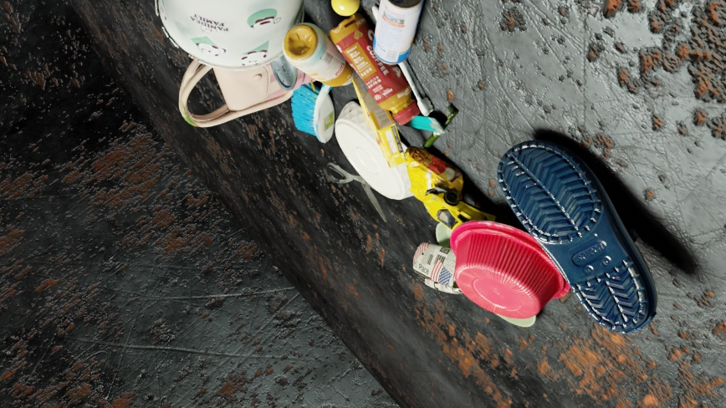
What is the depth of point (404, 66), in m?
1.093
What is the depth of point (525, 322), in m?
1.301
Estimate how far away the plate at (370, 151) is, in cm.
136.9
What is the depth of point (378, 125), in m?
1.199
